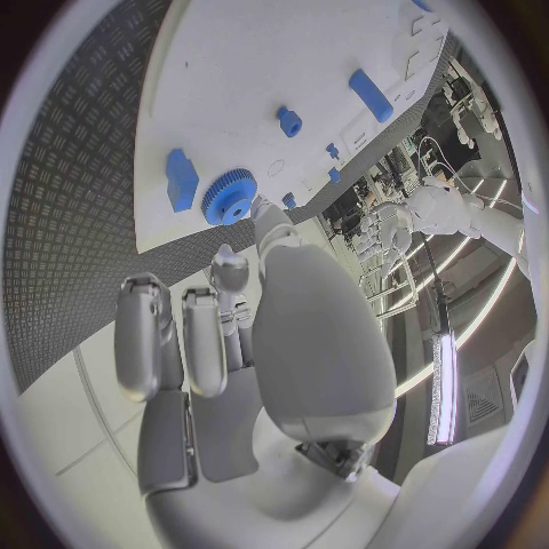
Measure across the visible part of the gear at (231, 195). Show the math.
Physical span ≈ 5.7 cm
Edges: (203, 216), (254, 180)
Span in pixels = sqrt((254 - 203)^2 + (216 - 180)^2) = 62 px
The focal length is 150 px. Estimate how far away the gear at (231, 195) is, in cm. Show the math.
Depth = focal length * physical span / span in pixels = 150 * 5.7 / 62 = 13.8 cm
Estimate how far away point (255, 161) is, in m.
0.136
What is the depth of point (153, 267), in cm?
16.2
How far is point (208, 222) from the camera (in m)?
0.144
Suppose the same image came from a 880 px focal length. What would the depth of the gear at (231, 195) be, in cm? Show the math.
Depth = focal length * physical span / span in pixels = 880 * 5.7 / 62 = 80.9 cm
